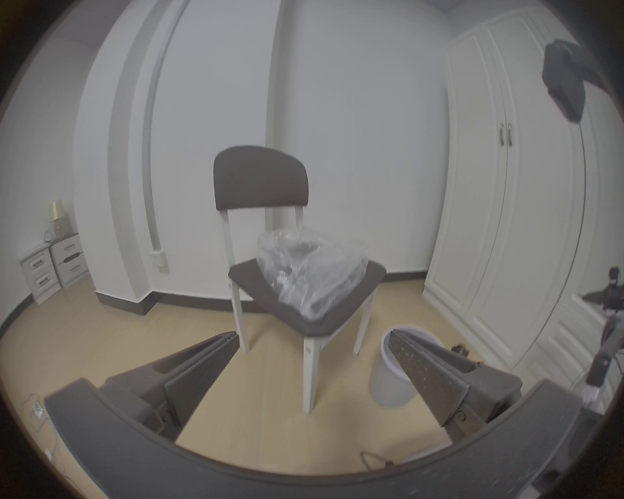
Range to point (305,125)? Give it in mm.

833 mm

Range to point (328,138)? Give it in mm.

874 mm

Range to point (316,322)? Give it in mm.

292 mm

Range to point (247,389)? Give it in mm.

489 mm

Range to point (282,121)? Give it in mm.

812 mm

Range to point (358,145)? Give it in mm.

901 mm

